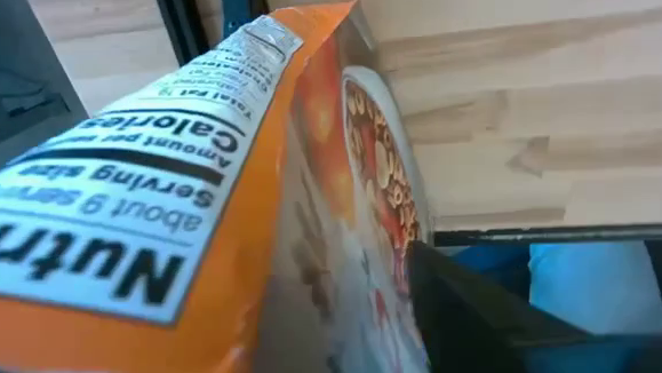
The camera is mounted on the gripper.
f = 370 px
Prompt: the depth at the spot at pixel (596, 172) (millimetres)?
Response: The camera is 318 mm from the spot at pixel (596, 172).

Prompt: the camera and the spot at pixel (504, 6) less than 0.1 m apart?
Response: no

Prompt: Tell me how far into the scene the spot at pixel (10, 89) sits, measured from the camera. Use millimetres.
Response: Around 1364 mm.

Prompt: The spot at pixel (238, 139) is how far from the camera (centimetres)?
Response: Looks like 7.7 cm.

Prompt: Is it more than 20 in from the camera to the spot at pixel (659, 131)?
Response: no

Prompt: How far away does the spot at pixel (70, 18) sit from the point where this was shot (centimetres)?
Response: Close to 28.8 cm.

